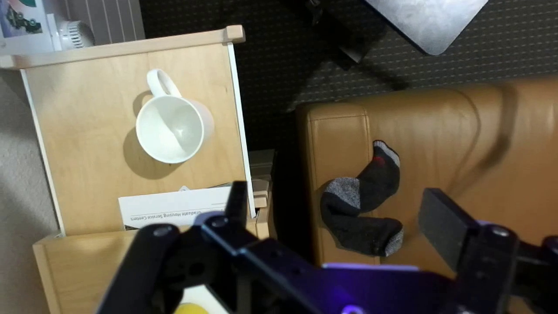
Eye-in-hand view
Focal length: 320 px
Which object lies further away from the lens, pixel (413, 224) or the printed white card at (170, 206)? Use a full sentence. Measured from the camera, the farther of pixel (413, 224) and the printed white card at (170, 206) is pixel (413, 224).
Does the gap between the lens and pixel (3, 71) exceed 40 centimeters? Yes
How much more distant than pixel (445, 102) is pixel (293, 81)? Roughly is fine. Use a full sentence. Subtracting the depth of pixel (445, 102) from that of pixel (293, 81) gives 48 centimeters.
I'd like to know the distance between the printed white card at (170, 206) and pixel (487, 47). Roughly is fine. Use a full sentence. The 3D distance between the printed white card at (170, 206) and pixel (487, 47) comes to 121 centimeters.
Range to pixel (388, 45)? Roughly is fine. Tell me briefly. Measured from the camera, pixel (388, 45) is 116 centimeters away.
